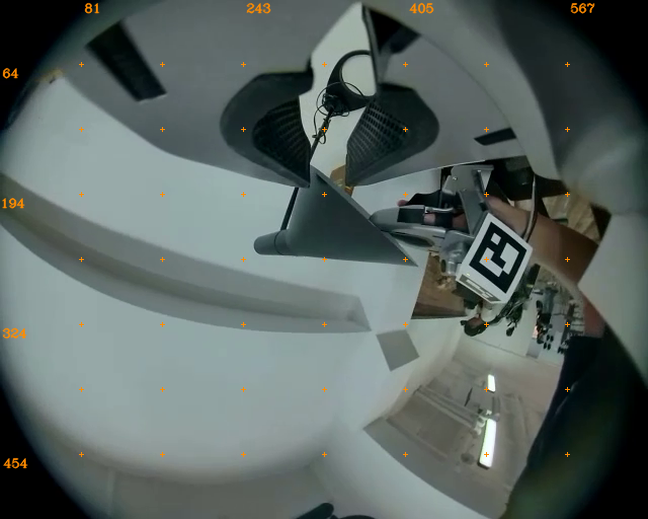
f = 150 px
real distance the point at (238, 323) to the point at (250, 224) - 0.362 meters
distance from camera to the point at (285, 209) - 0.602 meters
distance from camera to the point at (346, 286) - 0.848 meters
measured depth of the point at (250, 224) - 0.545 meters
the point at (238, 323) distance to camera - 0.451 meters
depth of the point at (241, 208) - 0.516 meters
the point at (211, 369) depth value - 0.380 meters
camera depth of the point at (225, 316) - 0.463 meters
